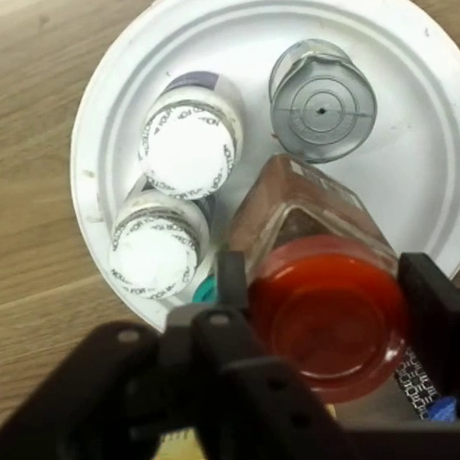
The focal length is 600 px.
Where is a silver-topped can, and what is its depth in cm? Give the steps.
Location: (323, 96)
Opposite edges: (275, 132), (360, 71)
Size in pixels = sqrt((360 - 275)^2 + (132 - 71)^2) = 105 px
Real size: about 4.3 cm
Distance = focal length * real size / size in pixels = 600 * 4.3 / 105 = 24.6 cm
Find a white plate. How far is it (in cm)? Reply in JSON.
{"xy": [221, 27], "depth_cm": 29.7}
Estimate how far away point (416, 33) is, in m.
0.280
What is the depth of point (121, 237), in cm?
25.7
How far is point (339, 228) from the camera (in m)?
0.175
